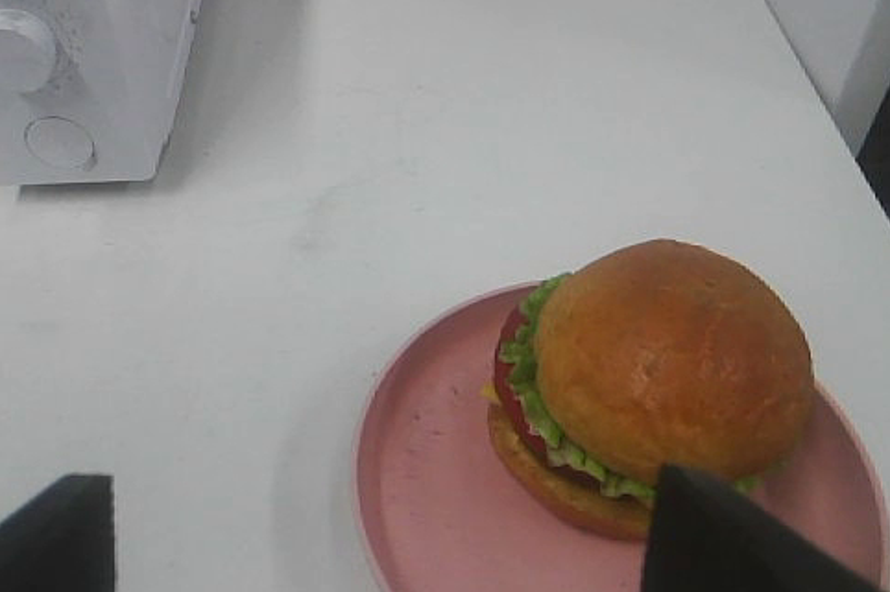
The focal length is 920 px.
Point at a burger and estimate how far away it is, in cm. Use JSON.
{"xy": [654, 386], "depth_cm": 32.3}
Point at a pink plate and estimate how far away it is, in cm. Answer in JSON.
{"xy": [438, 537], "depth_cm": 38.3}
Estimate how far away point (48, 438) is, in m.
0.432
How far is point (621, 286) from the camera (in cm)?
34.3
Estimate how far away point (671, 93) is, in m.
0.585
